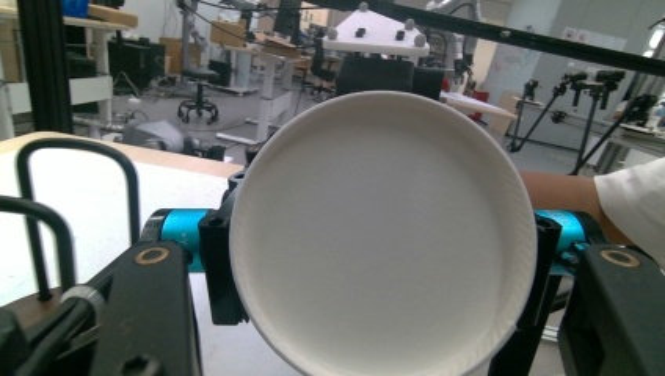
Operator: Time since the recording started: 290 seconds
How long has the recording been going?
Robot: The recording has been going for 290 seconds.
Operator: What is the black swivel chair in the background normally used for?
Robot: Sitting on.
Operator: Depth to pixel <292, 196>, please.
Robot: ~3.0 in.
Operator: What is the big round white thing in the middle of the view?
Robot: A plate or shallow bowl.
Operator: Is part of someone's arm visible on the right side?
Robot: Yes, it is.
